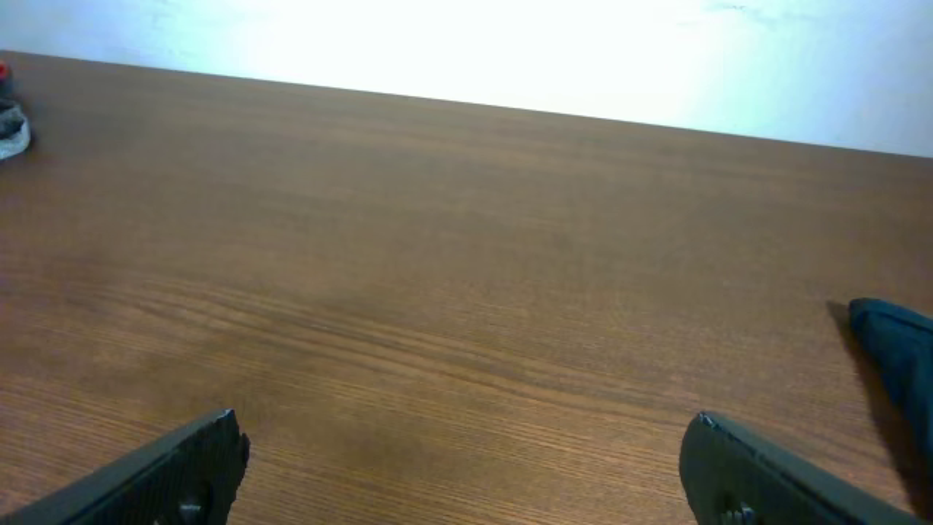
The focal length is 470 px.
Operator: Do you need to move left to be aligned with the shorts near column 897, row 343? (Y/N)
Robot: N
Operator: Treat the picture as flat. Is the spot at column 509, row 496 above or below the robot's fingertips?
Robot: below
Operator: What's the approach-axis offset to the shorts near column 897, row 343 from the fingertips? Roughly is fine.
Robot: around 18 cm
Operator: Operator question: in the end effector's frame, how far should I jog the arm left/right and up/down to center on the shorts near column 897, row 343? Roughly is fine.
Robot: 28 cm to the right, 10 cm down
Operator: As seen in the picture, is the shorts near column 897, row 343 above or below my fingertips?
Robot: above
